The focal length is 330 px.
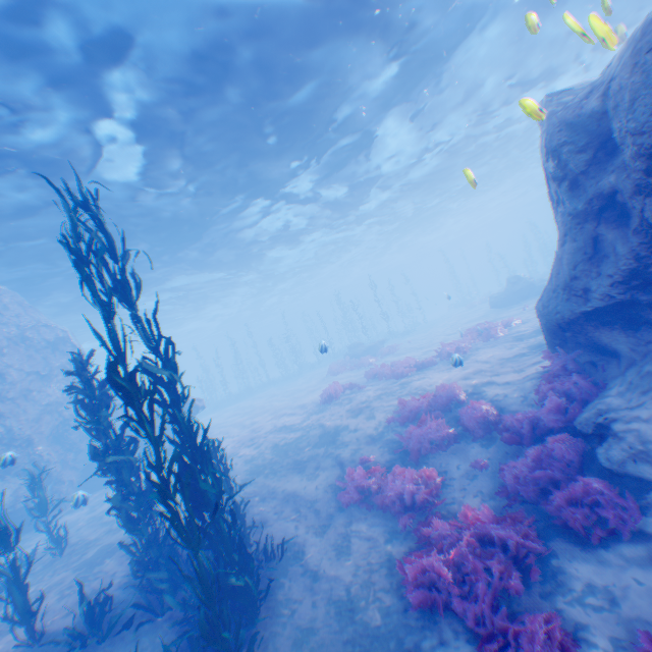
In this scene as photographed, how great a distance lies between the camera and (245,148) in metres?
15.0

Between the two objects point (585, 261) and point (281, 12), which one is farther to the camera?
point (281, 12)

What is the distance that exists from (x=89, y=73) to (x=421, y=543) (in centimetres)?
1478

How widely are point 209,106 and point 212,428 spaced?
1988cm

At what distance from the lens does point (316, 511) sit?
28.9 feet

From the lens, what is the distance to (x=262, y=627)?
6.22 metres

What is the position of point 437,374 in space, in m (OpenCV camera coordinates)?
(4.88, 2.12, 14.25)

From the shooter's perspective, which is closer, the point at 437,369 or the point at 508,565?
the point at 508,565

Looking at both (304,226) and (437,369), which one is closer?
(437,369)

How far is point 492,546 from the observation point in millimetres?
5590

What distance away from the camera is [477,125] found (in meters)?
21.8

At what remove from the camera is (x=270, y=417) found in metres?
19.4

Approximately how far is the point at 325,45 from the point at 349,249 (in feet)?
105

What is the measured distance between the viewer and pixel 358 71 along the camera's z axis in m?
13.0

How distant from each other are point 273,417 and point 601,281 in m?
16.3

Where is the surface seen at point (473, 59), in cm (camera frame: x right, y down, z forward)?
(677, -1225, 1499)

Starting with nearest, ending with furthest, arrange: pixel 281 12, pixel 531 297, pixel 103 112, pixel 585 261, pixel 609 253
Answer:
pixel 609 253 < pixel 585 261 < pixel 281 12 < pixel 103 112 < pixel 531 297

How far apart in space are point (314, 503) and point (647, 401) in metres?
7.81

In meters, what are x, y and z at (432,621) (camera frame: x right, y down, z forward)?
(1.70, 4.73, 5.21)

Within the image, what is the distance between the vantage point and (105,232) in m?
6.19

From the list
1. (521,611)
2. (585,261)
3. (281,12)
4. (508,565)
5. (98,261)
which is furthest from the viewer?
(281,12)

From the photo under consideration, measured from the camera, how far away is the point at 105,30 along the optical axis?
328 inches

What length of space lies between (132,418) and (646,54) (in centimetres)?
968
